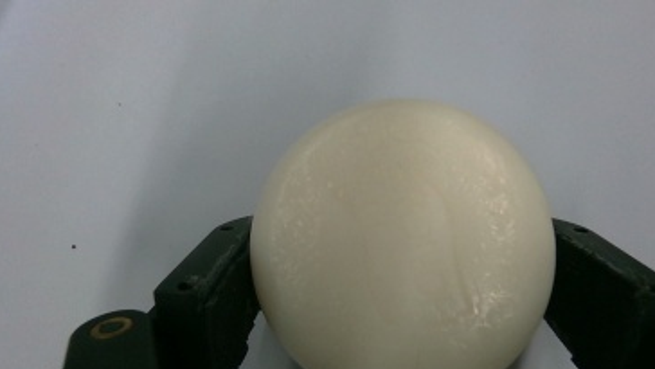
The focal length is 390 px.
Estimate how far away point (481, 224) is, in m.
0.070
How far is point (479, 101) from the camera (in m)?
0.119
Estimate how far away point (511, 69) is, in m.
0.120
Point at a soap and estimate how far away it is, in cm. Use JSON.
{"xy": [402, 242], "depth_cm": 7.0}
